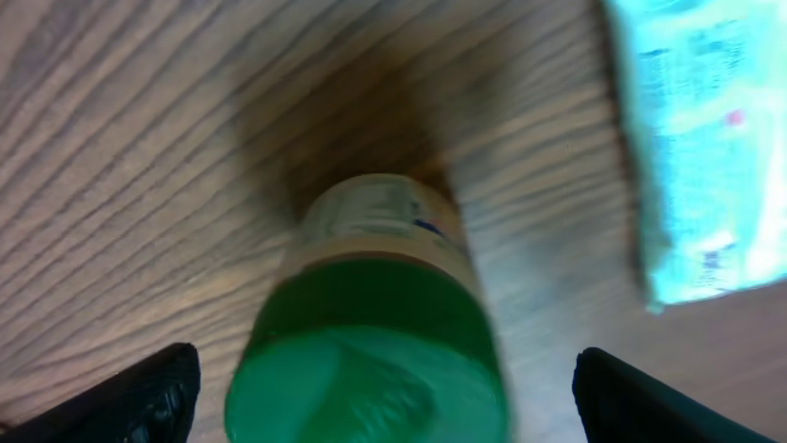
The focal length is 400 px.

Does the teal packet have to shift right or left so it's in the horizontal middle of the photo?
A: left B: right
A
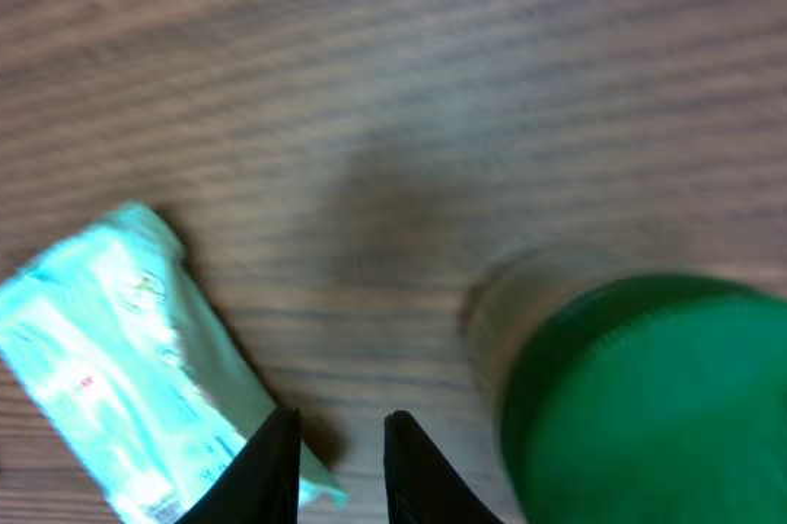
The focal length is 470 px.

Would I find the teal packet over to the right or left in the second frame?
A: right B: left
B
